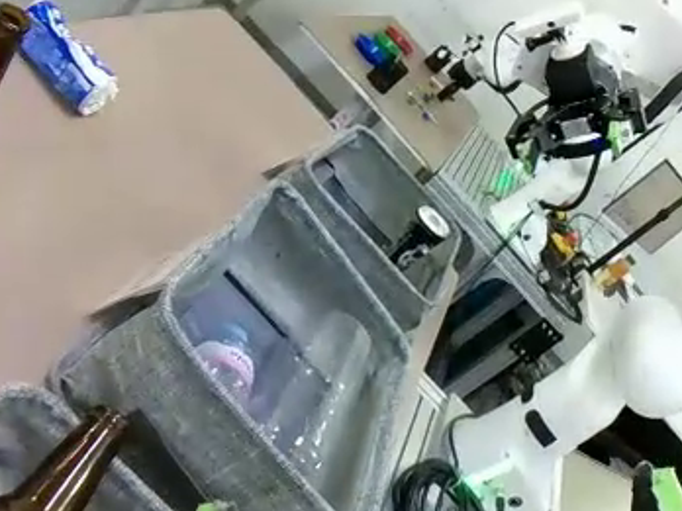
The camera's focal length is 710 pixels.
[request] Compare the depth of the surface at <65, 396> and the surface at <463, 425>; which is closer to the camera? Answer in a sentence.
[reply] In this photo, of the surface at <65, 396> and the surface at <463, 425>, the one closer to the camera is the surface at <65, 396>.
[request] Which one's further back, the surface at <565, 220> or the surface at <26, 410>? Answer in a sentence.
[reply] Measured from the camera, the farther of the surface at <565, 220> and the surface at <26, 410> is the surface at <565, 220>.
[request] How far is the surface at <628, 269> from where the picture was taken, in centimeters? Roughly is fine. Answer in a sentence.
[reply] The range from the camera to the surface at <628, 269> is 261cm.
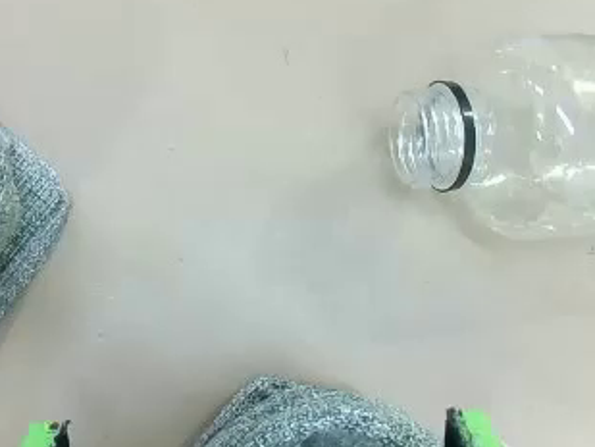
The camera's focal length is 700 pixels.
[request] Compare the depth of the surface at <549, 6> and the surface at <299, 332>; which is closer to the camera? Answer in a sentence.
[reply] In this photo, of the surface at <549, 6> and the surface at <299, 332>, the one closer to the camera is the surface at <299, 332>.
[request] How far is the surface at <316, 345> from where the picture was taken, in centimeters? Roughly is fine. Answer in a sentence.
[reply] The range from the camera to the surface at <316, 345> is 27cm.
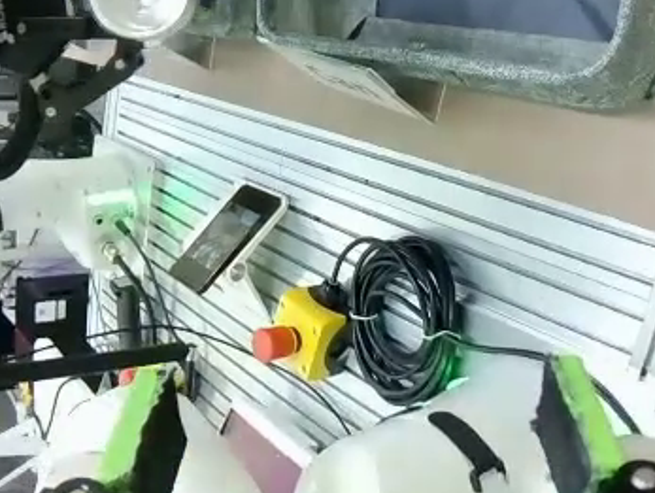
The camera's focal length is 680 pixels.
[request] Compare the depth of the surface at <487, 456> and the surface at <593, 361>; which is closer to the camera? Answer in a sentence.
[reply] In this photo, of the surface at <487, 456> and the surface at <593, 361>, the one closer to the camera is the surface at <487, 456>.
[request] How far is the surface at <457, 459> from where the picture was taken, in centimeters? Roughly is fine. Answer in a sentence.
[reply] The range from the camera to the surface at <457, 459> is 42cm.
